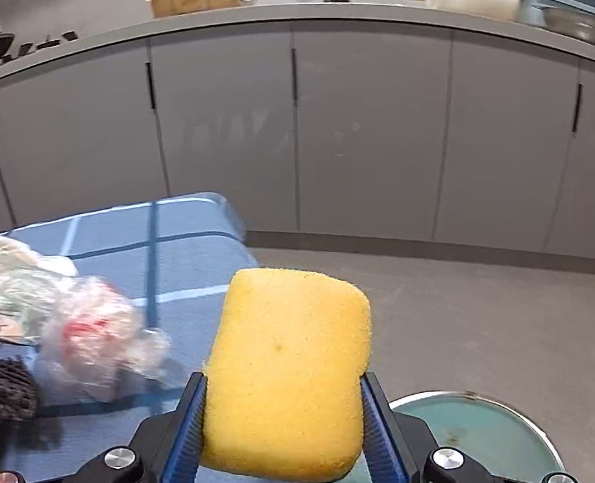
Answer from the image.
In this photo, of the point at (100, 185) and the point at (23, 466), the more distant one is the point at (100, 185).
Looking through the camera, the point at (220, 17) is about 95.3 centimetres away.
Straight-line distance, the point at (568, 314) to the point at (220, 17): 130.6 centimetres.
The camera sees the point at (568, 314) at a depth of 99.6 centimetres.
Between the point at (458, 101) and the point at (264, 262), the one that lies farther from the camera is the point at (264, 262).
Along the camera's viewing axis, the point at (185, 249) is 38.1 centimetres out.
The distance separating the point at (458, 101) and the point at (264, 262) is roughly 76.0 centimetres.
